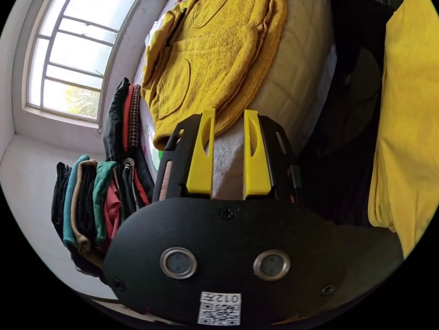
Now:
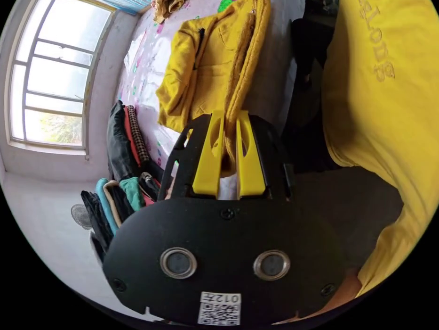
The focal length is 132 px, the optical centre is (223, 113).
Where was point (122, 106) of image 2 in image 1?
[127, 84]
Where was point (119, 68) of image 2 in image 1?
[142, 48]
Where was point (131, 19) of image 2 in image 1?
[160, 1]
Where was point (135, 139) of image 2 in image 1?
[130, 121]
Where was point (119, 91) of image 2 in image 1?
[138, 71]
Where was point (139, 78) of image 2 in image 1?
hidden
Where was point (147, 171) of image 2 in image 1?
[132, 158]
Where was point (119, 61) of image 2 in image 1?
[142, 42]
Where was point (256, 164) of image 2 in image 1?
moved
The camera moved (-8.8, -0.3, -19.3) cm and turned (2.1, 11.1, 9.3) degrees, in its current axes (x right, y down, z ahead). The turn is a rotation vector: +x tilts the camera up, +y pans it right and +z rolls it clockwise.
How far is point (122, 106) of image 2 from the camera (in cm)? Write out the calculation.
Same point in image 1: (127, 84)
Lens distortion: too large to triangulate
Estimated depth ≈ 83.8 cm
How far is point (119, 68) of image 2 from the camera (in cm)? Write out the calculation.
Same point in image 1: (142, 48)
Lens distortion: too large to triangulate
Estimated depth ≈ 168.2 cm
